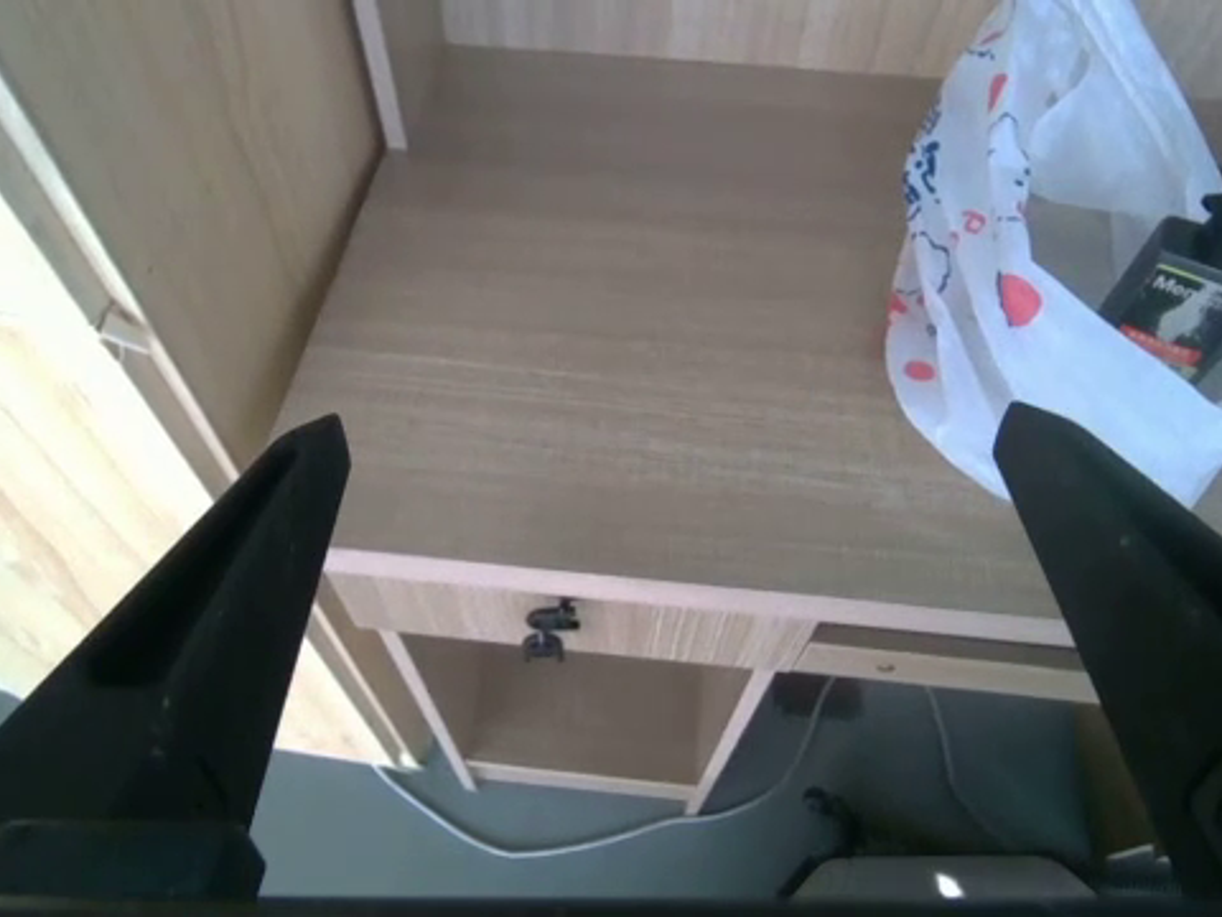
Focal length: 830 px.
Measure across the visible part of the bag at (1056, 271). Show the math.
Actual size ≈ 27.2 cm
Edge pixels: (943, 87), (1196, 497)
Apparent size = √((1196 − 943)² + (497 − 87)²) = 482 px
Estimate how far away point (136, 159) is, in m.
0.353
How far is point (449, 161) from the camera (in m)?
0.587
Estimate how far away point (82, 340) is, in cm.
36.5
